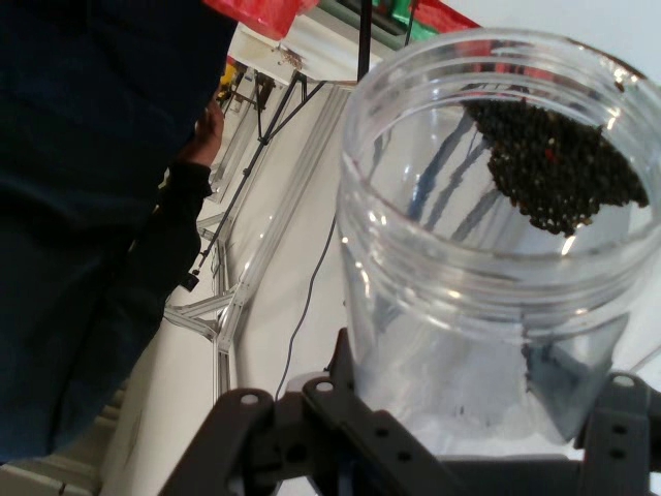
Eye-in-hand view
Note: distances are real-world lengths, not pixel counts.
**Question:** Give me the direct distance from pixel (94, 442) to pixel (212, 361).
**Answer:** 244cm.

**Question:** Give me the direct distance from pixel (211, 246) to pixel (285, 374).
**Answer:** 244cm.

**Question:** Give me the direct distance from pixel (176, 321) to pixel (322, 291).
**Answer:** 128cm.

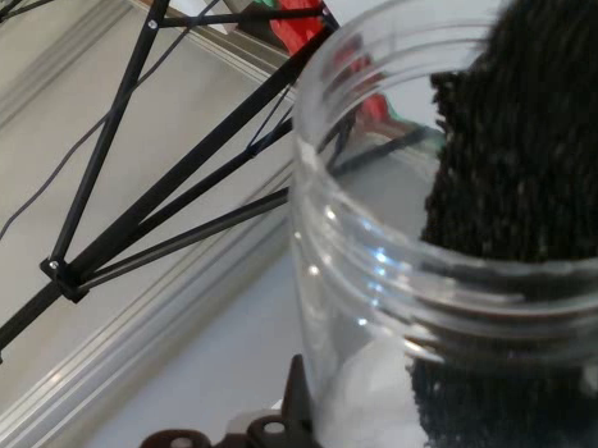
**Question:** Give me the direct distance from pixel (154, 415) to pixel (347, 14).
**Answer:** 62cm.

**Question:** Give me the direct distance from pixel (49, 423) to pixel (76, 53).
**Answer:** 211cm.

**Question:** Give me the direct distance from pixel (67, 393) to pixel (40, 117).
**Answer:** 173cm.

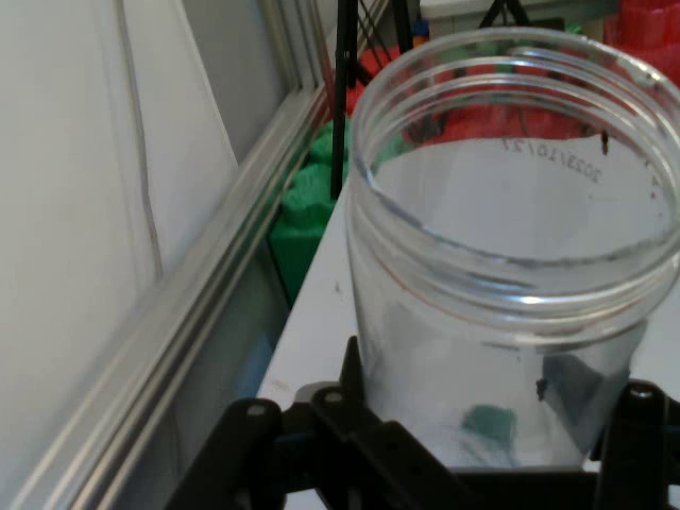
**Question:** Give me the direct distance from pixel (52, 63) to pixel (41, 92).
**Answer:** 3cm.

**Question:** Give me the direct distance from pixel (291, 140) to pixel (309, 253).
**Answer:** 19cm.

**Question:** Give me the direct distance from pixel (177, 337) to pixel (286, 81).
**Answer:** 62cm.

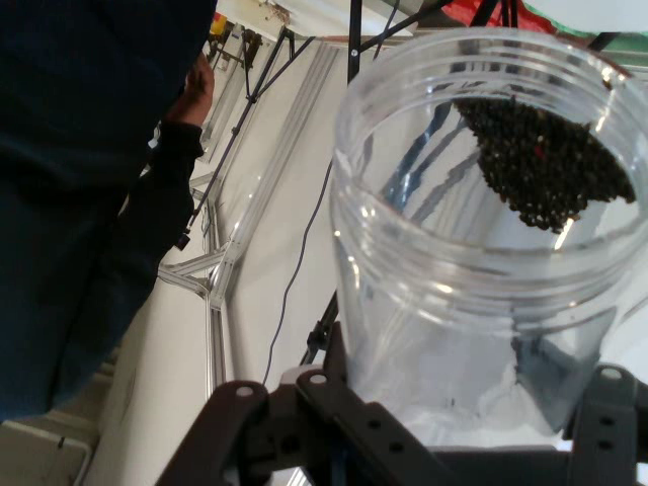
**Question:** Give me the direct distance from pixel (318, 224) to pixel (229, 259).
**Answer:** 104cm.

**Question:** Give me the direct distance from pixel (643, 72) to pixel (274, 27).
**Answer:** 144cm.

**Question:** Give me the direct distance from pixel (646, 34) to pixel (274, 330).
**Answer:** 160cm.

